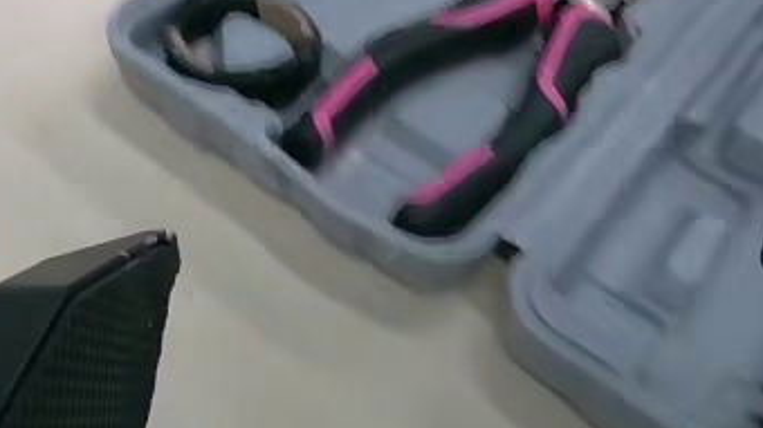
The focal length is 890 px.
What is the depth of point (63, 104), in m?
0.234
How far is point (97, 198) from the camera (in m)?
0.215
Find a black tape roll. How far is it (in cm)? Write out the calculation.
Location: (270, 84)
Endpoints: (172, 14), (320, 66)
Size in pixels = sqrt((320 - 172)^2 + (66 - 14)^2) = 157 px
True size ≈ 4.3 cm
Depth = focal length * true size / size in pixels = 890 * 4.3 / 157 = 24.4 cm
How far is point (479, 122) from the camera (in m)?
0.243
